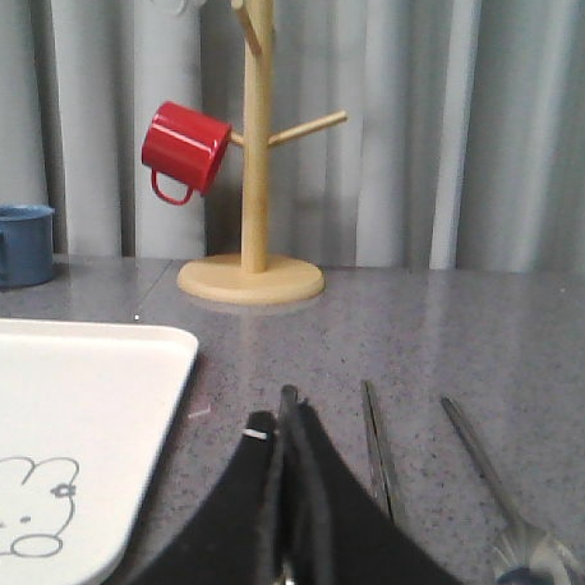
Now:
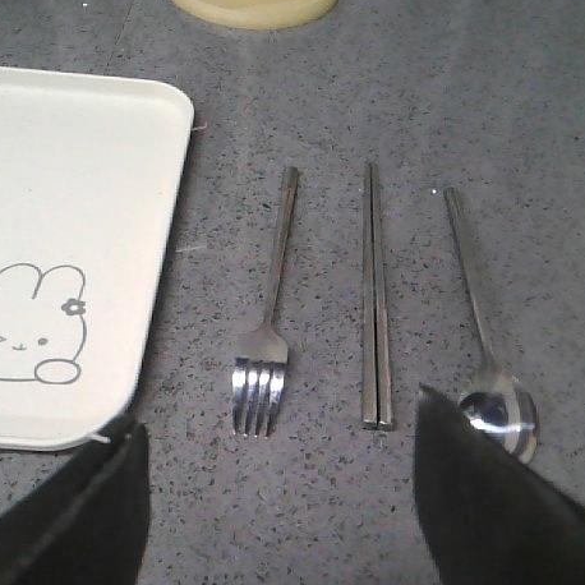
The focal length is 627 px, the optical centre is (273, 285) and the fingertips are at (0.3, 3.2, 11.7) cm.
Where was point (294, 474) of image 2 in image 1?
out of view
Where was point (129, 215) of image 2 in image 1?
[130, 420]
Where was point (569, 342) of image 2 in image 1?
out of view
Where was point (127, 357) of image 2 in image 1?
[114, 532]
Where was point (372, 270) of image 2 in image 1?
[378, 455]
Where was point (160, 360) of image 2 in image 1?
[151, 537]
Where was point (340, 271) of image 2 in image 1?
[345, 460]
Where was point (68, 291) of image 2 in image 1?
[60, 478]
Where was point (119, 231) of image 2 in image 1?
[119, 432]
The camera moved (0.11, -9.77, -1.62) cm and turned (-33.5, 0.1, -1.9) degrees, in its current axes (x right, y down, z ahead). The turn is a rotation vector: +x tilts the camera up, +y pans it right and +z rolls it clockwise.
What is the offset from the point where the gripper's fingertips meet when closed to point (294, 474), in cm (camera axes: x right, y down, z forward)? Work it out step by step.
Match in image 1: out of view, so can't triangulate
Estimated depth ≈ 27.1 cm
Right of the camera = (x - centre x) × depth / focal length = (294 - 273) × 27.1 / 627 = 0.9 cm
Down from the camera = (y - centre y) × depth / focal length = (474 - 285) × 27.1 / 627 = 8.2 cm
From the fingertips = (right, down, depth) - fingertips = (0.9, 8.2, 27.1) - (0.3, 3.2, 11.7) = (0.6, 5.0, 15.4) cm
Would closing now pinch that exact spot? no
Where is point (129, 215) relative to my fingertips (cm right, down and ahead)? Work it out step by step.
Match in image 1: (130, 420)
Lens distortion: small
Corrected for the turn = (130, 420) rotated by (33.5, -0.1, 1.9) degrees = (123, 35)
Disparity in y = 35 - 215 = -180 px
Pixels from centre = 35 - 285 = -250 px
Depth = (focal length × move down - pixels from centre × move ahead) / disparity = (627 × (-9.77) - (-250) × (-1.62)) / (-180) = (-6125.79 - 405) / (-180) = -6530.79 / (-180) = 36.3 cm
Right of the camera = (x - centre x) × depth / focal length = (129 - 273) × 36.3 / 627 = -8.3 cm
Down from the camera = (y - centre y) × depth / focal length = (215 - 285) × 36.3 / 627 = -4.1 cm
From the fingertips = (right, down, depth) - fingertips = (-8.3, -4.1, 36.3) - (0.3, 3.2, 11.7) = (-8.6, -7.3, 24.6) cm
Would closing now pinch that exact spot? no
